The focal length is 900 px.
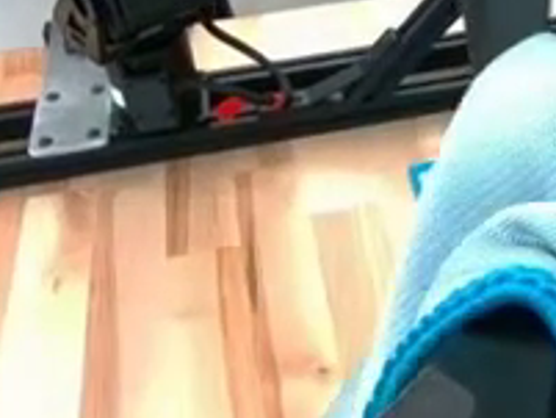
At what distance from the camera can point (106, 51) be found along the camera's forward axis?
1.933ft

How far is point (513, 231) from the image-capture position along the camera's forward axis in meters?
0.091

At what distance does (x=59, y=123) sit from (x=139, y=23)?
11.3cm

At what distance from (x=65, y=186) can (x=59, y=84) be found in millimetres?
89

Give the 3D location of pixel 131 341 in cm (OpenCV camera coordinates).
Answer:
(-7.5, 7.0, 52.3)

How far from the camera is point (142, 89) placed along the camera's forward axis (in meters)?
0.617

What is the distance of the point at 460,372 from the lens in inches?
2.89

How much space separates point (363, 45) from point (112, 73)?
0.199 m

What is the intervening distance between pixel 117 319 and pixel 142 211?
8.8cm

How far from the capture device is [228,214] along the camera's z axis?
1.927ft

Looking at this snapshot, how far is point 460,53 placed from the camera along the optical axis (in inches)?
26.05

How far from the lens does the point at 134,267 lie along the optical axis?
566mm

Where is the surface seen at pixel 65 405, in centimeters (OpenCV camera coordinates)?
(-10.2, 9.8, 49.8)

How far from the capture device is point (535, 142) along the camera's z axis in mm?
99

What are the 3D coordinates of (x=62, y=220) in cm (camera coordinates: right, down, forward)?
(-12.9, 0.5, 60.9)

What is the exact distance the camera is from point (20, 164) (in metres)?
0.631

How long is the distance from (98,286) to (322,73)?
0.730 ft
